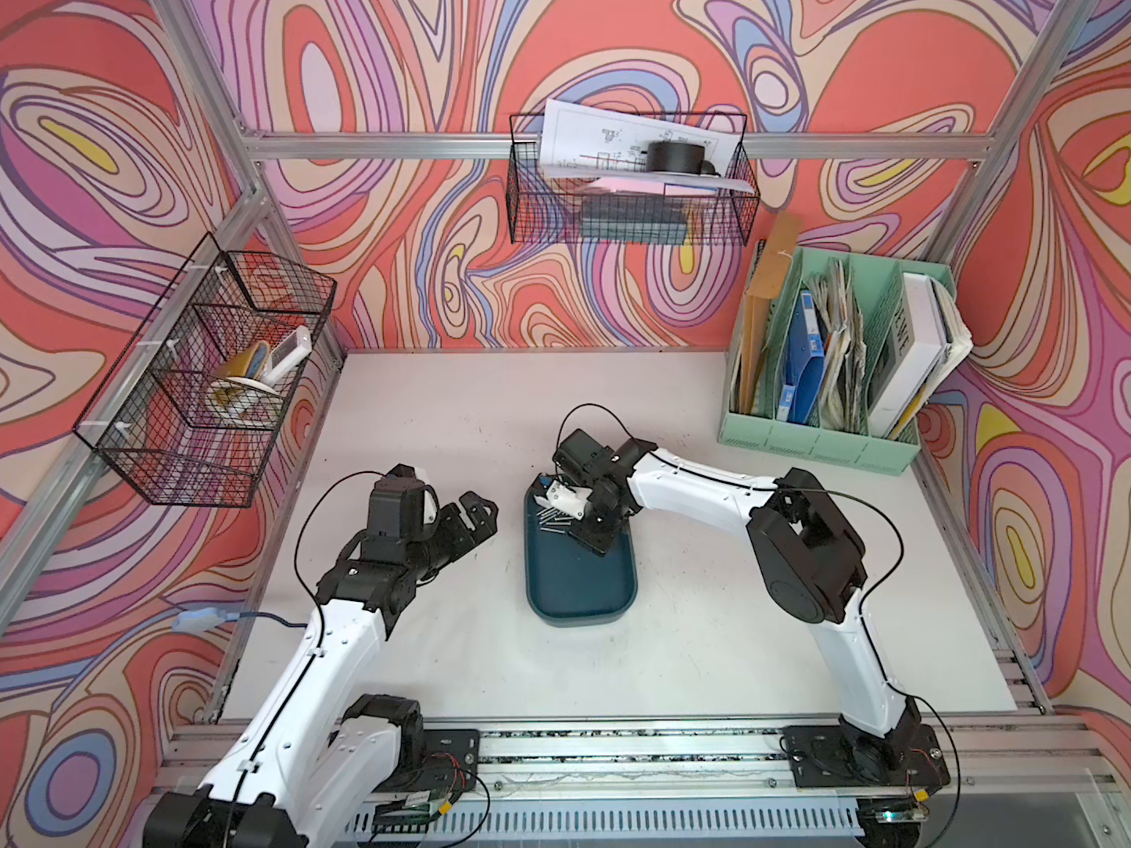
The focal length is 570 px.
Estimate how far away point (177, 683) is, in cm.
78.3
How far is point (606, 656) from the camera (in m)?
0.841
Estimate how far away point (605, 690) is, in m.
0.819
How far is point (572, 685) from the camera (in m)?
0.827
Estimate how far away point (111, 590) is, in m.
0.678
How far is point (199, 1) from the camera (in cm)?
76.7
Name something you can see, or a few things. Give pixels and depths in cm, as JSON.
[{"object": "aluminium base rail", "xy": [605, 781], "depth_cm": 73.9}, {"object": "stack of magazines", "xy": [845, 379], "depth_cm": 94.4}, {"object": "tape rolls in basket", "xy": [261, 365], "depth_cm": 77.0}, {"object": "green file organizer", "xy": [810, 356], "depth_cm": 91.9}, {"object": "black tape roll", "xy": [679, 157], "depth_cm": 83.4}, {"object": "white book", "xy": [932, 334], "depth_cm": 88.4}]
